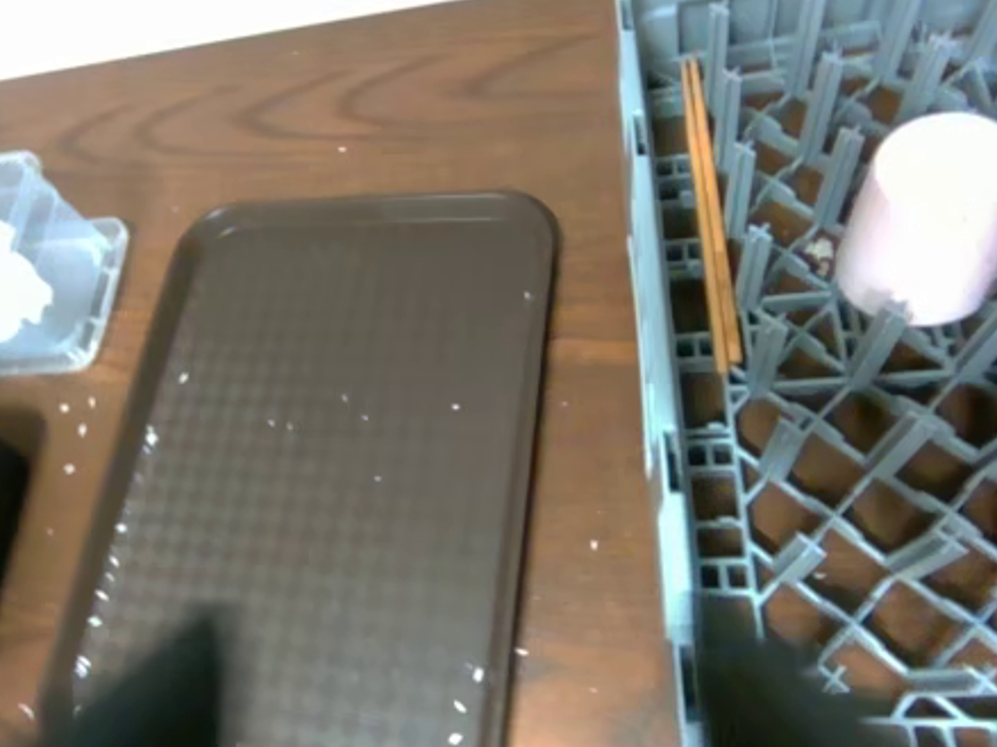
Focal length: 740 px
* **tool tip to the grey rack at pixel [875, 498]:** 0.375 m.
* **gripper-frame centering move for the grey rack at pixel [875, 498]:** 0.227 m right, then 0.144 m down.
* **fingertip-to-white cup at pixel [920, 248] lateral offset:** 0.214 m right.
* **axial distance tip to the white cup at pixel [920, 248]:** 0.260 m.
